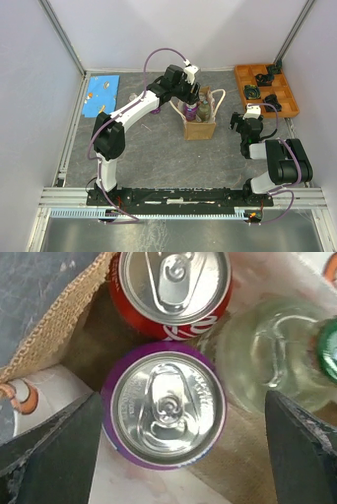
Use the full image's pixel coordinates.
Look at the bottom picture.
Hey, is the hand aimed at the purple can near (164,404) to within about 2 inches? Write 1 for yes and 0 for no.
1
